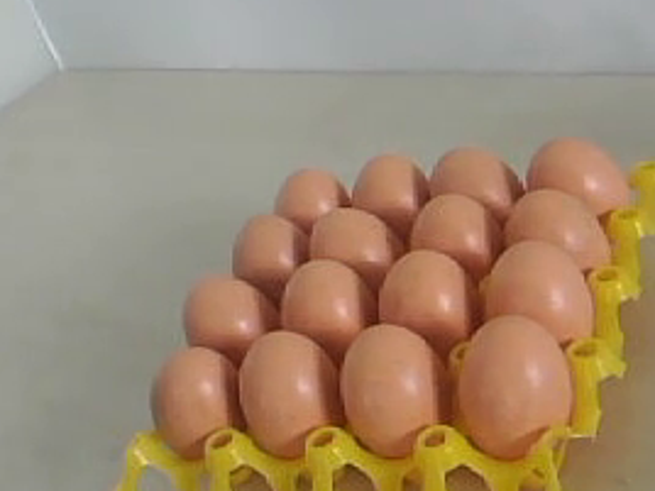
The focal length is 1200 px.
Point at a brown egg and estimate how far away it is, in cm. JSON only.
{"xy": [514, 382], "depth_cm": 44.9}
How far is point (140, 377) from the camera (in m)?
0.649
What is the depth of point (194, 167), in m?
0.864
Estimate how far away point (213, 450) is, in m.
0.489
